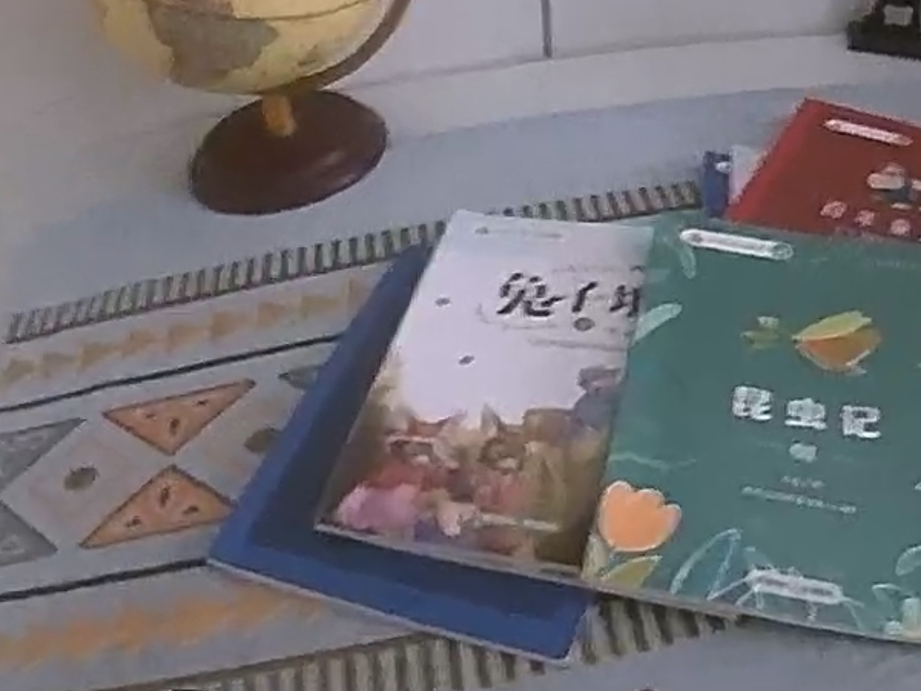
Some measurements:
[request] If the arm on the image's right takes whichever of the two is further right, which does it take, the green book at [802, 435] or the white-covered book at [479, 396]?
[reply] the green book
[request] If the left and right halves of the photo were swapped, would the green book at [802, 435] end up in the left half?
[reply] yes
